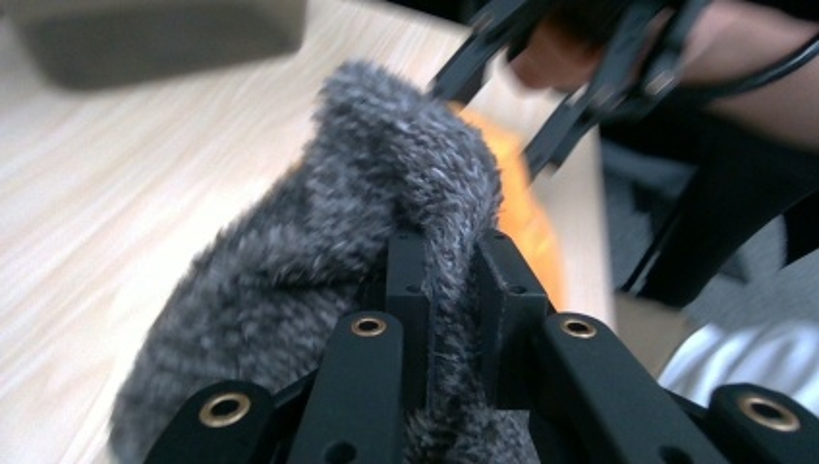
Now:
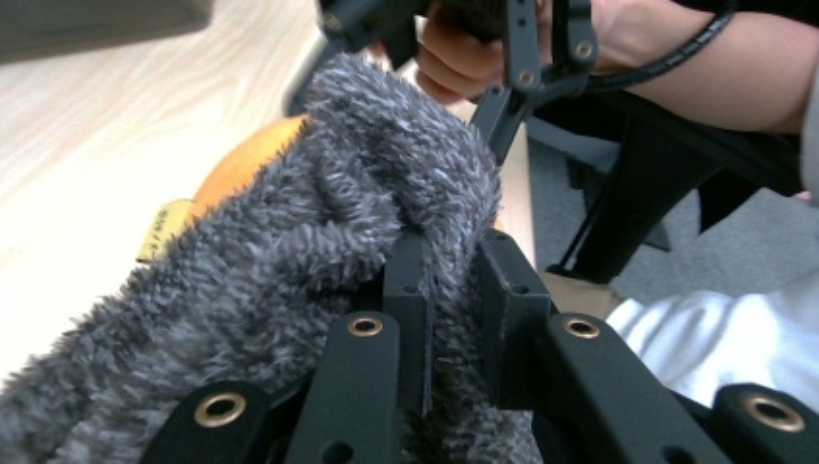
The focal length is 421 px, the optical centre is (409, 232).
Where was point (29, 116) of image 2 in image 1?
[156, 129]
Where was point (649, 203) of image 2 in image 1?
[729, 227]
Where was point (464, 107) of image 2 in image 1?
[534, 125]
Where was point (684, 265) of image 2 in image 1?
[765, 300]
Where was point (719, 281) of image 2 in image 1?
[807, 317]
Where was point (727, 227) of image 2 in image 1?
[816, 260]
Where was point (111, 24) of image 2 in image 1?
[221, 50]
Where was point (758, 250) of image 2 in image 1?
out of view
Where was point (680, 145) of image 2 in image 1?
[766, 167]
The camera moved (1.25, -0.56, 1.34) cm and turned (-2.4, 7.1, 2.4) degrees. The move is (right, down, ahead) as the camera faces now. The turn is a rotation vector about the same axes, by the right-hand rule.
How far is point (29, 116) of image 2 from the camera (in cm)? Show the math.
Match in image 1: (156, 129)
Lens distortion: small
Without the rotation = (156, 129) rotated by (2.4, -7.1, -2.4) degrees = (70, 113)
Disparity in x = 70 - 29 = 41 px
Pixels from centre = 70 - 409 = -339 px
Depth = (focal length * move right - pixels from centre * move ahead) / disparity = (421 * 1.25 - (-339) * 1.34) / 41 = (526.25 - (-454.26)) / 41 = 980.51 / 41 = 23.9 cm
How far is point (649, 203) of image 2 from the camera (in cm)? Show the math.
Match in image 1: (729, 227)
Lens distortion: small
Without the rotation = (729, 227) rotated by (2.4, -7.1, -2.4) degrees = (653, 199)
Disparity in x = 653 - 649 = 4 px, too small to triangulate
Estimated depth: about 43.8 cm
